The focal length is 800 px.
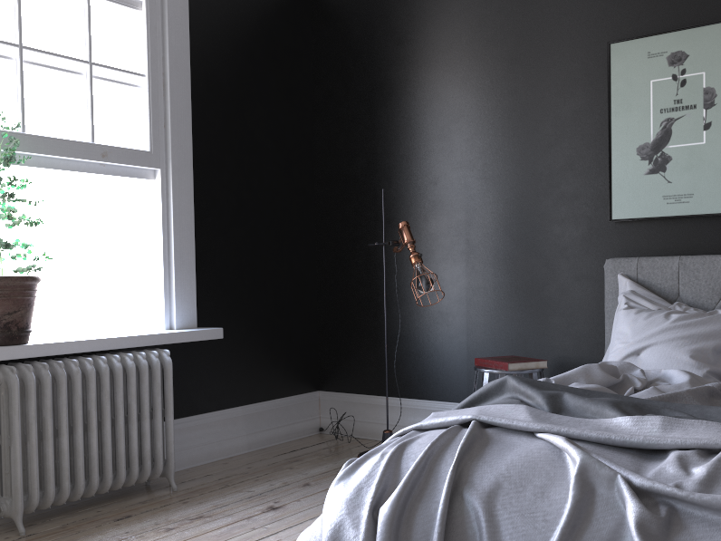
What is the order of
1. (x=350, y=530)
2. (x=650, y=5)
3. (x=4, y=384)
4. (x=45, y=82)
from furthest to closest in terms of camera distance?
(x=650, y=5) → (x=45, y=82) → (x=4, y=384) → (x=350, y=530)

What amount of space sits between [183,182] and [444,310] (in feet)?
6.50

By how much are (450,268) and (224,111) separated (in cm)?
189

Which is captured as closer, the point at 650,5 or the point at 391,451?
the point at 391,451

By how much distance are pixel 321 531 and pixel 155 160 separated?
9.65ft

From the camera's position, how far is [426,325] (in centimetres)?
572

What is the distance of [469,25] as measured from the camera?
5.52 meters

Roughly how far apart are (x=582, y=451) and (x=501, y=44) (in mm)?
3651

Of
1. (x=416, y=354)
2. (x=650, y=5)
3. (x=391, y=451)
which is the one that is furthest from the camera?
(x=416, y=354)

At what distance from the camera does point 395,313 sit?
5.87 m

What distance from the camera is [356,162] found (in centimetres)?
608

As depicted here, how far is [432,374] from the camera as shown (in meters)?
5.69

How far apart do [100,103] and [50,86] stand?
33cm

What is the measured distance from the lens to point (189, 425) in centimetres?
517

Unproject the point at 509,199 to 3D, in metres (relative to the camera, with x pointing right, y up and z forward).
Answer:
(0.98, 0.46, 5.35)

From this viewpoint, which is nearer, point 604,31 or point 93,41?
point 93,41

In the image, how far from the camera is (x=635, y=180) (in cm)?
482

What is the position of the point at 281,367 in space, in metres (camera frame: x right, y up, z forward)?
(-0.59, -0.72, 5.94)

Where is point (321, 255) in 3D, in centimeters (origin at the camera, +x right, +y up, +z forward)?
(-31, 12, 628)

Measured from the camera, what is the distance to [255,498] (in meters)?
4.39

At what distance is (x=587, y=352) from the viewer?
5037mm

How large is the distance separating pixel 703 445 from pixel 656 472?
164 millimetres

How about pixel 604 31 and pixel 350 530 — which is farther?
pixel 604 31
